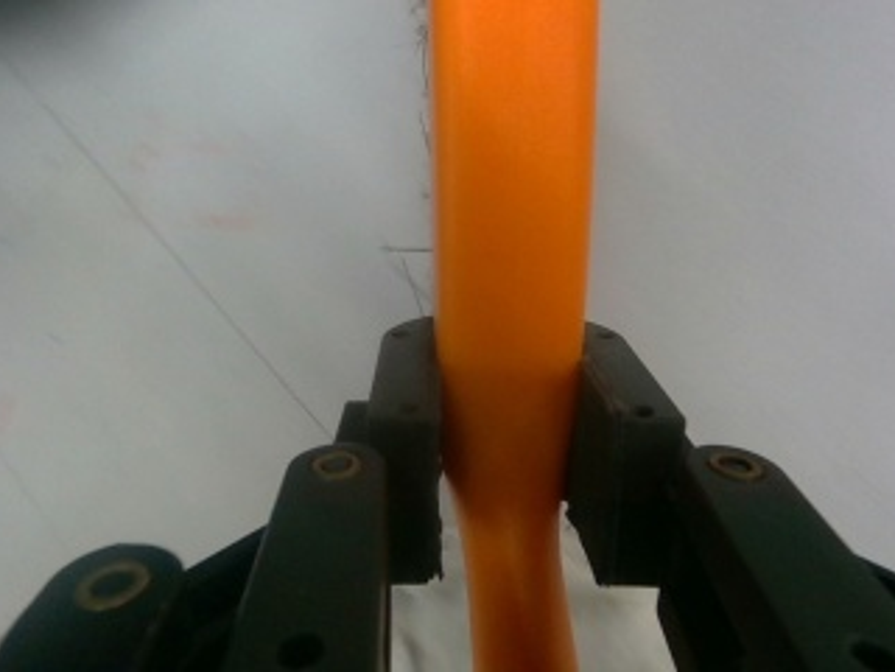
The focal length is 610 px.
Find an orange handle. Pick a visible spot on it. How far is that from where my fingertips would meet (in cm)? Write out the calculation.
Where the fingertips would meet: at (491, 370), depth ≈ 11.2 cm
Orange handle: at (513, 46), depth ≈ 7.6 cm
Ahead = object depth - fingertip depth = 7.6 - 11.2 = -3.6 cm
Right of the fingertips ≈ 0.0 cm
Down from the fingertips ≈ -4.3 cm
Straight-line distance = sqrt(ahead^2 + right^2 + down^2) = sqrt((-3.6)^2 + 0.0^2 + (-4.3)^2) = 5.6 cm
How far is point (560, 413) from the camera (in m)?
0.089
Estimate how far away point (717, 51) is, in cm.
14.3
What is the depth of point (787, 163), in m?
0.138
